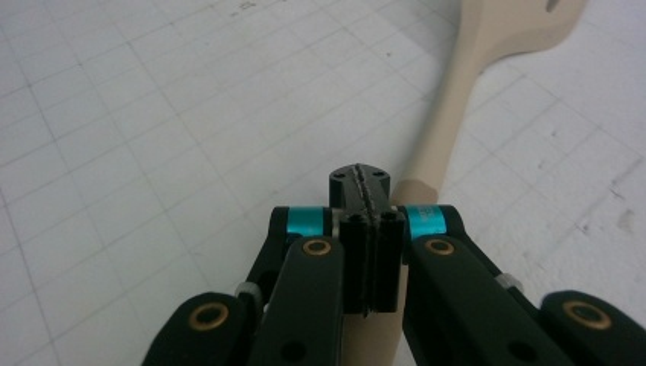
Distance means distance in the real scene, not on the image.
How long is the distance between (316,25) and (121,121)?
106 millimetres

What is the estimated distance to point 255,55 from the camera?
0.536ft

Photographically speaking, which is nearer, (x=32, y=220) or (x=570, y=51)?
(x=32, y=220)

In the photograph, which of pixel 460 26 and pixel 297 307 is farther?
pixel 460 26

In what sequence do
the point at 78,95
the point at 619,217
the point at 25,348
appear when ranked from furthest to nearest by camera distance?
the point at 78,95 > the point at 619,217 > the point at 25,348

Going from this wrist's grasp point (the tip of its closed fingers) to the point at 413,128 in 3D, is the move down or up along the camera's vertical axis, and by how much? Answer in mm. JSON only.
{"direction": "up", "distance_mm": 30}

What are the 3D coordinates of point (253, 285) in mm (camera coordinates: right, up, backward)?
(-14, -21, -68)

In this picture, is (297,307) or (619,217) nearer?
(297,307)

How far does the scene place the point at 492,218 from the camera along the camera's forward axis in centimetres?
12.4

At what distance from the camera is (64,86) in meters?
0.15

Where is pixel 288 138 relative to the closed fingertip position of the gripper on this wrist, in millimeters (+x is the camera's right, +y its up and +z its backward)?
(-23, 25, -28)

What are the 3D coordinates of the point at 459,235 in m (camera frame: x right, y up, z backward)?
(0.031, -0.012, -0.075)

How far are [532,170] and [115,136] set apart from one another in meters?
0.17

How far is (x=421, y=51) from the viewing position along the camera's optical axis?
0.541 ft

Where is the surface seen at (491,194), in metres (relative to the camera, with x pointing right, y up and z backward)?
(0.066, -0.005, -0.128)

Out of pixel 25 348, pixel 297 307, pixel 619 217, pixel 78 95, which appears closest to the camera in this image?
pixel 297 307

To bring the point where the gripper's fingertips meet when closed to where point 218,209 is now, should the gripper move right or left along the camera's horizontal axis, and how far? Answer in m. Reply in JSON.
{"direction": "left", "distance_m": 0.048}

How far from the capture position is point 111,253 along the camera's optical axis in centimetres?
11.7

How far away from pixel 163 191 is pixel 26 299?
55 mm

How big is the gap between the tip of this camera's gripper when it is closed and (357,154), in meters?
0.03

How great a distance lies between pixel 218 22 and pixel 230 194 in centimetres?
10.3

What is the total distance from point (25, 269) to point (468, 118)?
18.1 centimetres

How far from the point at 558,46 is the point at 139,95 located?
20.7 cm

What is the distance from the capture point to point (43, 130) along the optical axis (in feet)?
0.47

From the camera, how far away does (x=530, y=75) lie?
15.8cm

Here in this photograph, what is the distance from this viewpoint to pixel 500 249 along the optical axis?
11.8 centimetres

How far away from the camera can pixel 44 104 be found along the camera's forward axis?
0.15m
